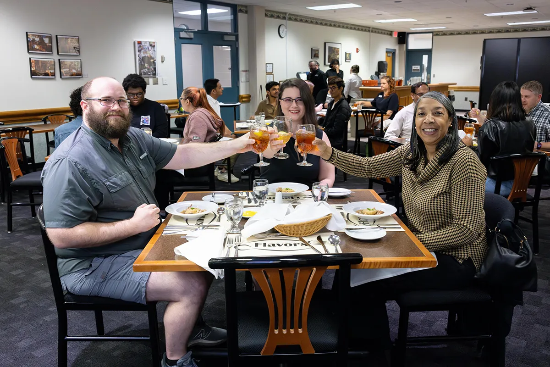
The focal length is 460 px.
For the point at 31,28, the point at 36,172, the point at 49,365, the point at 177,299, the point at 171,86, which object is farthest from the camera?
the point at 171,86

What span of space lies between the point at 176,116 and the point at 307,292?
6.50 m

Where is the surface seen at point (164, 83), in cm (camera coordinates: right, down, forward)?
(-207, -188, 869)

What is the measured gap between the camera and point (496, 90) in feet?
11.5

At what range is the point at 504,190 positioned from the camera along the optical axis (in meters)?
3.48

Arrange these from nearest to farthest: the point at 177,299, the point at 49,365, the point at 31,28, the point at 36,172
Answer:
the point at 177,299 < the point at 49,365 < the point at 36,172 < the point at 31,28

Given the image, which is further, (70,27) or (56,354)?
(70,27)

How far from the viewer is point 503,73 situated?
11570 mm

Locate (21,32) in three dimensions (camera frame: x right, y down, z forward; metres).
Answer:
(-3.60, -2.14, 6.57)

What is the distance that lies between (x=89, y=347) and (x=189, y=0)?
8040 mm

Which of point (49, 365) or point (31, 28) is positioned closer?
point (49, 365)

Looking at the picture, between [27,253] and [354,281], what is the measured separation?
2.93 meters

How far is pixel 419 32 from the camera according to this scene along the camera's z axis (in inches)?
678

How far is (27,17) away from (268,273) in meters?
6.78

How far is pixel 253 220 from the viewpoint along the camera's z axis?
190 centimetres

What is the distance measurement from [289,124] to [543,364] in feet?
5.57

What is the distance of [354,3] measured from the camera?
33.1 ft

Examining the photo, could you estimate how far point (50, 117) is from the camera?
22.5 ft

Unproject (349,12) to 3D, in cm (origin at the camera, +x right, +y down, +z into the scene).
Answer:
(187, -428, 1158)

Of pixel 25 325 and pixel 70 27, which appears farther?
pixel 70 27

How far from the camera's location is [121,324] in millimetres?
2615

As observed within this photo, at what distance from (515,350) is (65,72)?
706cm

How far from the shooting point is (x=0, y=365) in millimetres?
2236
